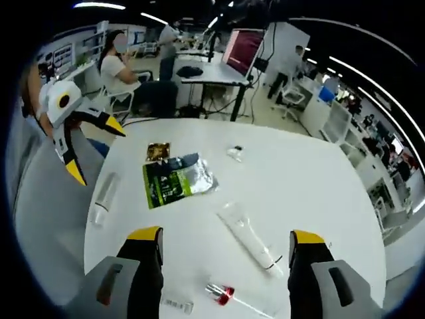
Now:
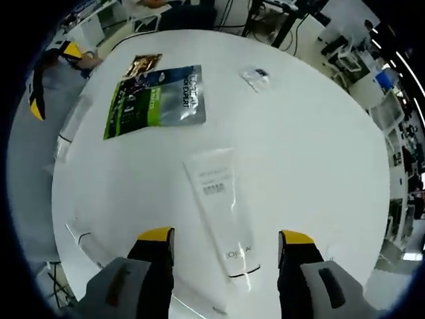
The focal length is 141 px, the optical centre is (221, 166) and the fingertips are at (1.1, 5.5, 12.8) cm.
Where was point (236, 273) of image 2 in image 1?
[268, 265]
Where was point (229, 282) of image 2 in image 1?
[267, 274]
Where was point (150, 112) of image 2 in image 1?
[183, 188]
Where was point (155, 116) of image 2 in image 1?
[188, 190]
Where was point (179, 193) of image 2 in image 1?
[219, 230]
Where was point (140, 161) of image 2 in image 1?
[187, 219]
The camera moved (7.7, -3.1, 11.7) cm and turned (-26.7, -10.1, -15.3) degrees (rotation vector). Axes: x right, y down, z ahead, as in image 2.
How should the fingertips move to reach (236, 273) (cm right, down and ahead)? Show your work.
In image 1: (268, 265)
Lens distortion: too large to triangulate
Depth by eye ≈ 15.2 cm
Right of the camera ≈ 2.0 cm
Down from the camera ≈ 14.7 cm
Offset = (right, down, depth) − fingertips = (2.0, 14.7, 15.2) − (1.1, 5.5, 12.8) = (0.9, 9.2, 2.4) cm
Between the fingers? no
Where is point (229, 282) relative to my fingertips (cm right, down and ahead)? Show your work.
In image 1: (267, 274)
Lens distortion: too large to triangulate
Depth by eye ≈ 14.9 cm
Right of the camera ≈ 1.1 cm
Down from the camera ≈ 16.4 cm
Offset = (right, down, depth) − fingertips = (1.1, 16.4, 14.9) − (1.1, 5.5, 12.8) = (0.0, 10.9, 2.1) cm
Between the fingers? no
